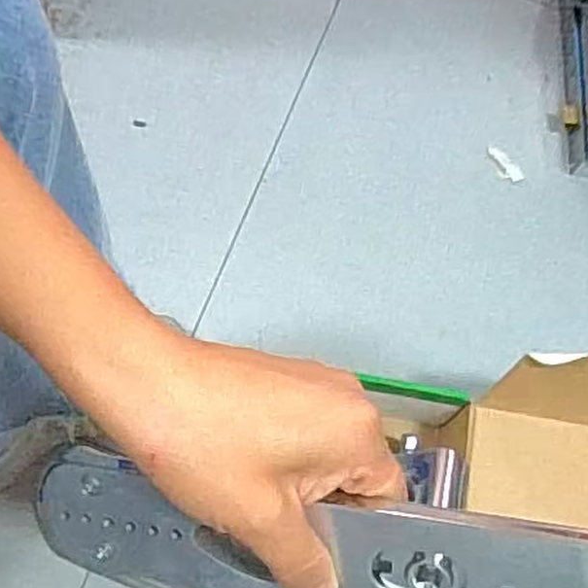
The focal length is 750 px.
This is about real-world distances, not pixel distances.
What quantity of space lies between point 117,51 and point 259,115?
16.0 cm

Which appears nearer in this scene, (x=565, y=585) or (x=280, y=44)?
(x=565, y=585)

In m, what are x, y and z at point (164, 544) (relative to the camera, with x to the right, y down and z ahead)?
(-0.048, 0.093, 0.267)

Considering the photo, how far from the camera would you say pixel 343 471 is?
23.1 centimetres

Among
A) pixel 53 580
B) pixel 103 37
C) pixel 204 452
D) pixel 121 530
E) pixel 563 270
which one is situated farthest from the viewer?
pixel 103 37

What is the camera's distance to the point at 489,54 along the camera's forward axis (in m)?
0.79

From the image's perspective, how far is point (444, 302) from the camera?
69.5 centimetres

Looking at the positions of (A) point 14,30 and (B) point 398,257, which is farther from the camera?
(B) point 398,257

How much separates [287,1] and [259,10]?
30mm

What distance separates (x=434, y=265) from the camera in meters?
0.72

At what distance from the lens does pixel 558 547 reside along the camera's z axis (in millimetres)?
226

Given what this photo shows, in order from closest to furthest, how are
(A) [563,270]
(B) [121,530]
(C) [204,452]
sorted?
1. (C) [204,452]
2. (B) [121,530]
3. (A) [563,270]

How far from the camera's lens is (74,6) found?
0.80 m

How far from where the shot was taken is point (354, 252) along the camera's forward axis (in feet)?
2.38

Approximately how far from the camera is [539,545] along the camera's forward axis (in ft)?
0.75

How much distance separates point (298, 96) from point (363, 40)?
9.4 cm

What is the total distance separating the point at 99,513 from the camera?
0.888ft

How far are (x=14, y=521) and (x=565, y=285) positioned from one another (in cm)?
52.9

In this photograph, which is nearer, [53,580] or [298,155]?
[53,580]

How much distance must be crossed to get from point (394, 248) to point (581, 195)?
0.19 meters

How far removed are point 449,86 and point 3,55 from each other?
57.2 cm

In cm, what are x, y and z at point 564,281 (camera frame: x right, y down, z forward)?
(24.8, -1.0, 70.2)

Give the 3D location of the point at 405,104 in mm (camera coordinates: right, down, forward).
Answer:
(111, -186, 775)
